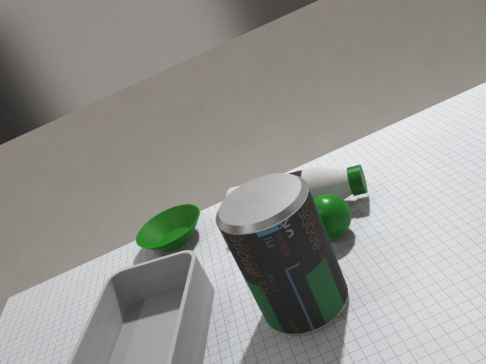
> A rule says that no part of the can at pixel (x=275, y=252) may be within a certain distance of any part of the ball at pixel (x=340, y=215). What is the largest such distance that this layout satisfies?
3.2 cm.
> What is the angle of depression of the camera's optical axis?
26 degrees.
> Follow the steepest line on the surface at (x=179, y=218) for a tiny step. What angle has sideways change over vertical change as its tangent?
43 degrees.
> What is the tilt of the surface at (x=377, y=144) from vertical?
90 degrees.
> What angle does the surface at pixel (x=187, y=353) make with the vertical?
0 degrees.
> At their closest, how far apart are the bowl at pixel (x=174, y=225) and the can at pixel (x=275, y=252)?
14.4 cm.
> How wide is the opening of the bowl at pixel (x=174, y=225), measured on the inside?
7.9 cm.
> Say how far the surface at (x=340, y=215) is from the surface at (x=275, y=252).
12.6 cm.
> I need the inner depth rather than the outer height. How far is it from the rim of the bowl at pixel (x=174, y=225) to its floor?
2.1 cm.
